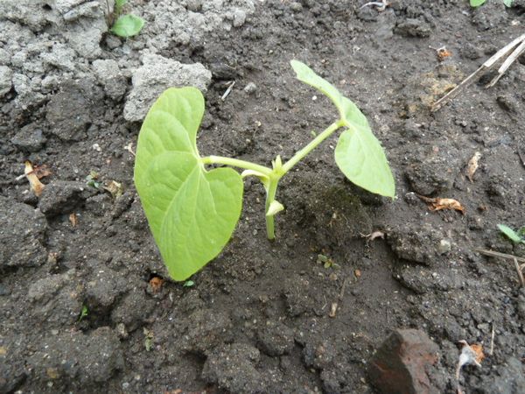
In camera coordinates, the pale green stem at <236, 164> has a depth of 0.275 m.
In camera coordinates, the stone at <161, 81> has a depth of 0.385 m.
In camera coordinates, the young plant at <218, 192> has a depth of 0.259 m.
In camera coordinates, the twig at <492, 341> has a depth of 0.302 m.
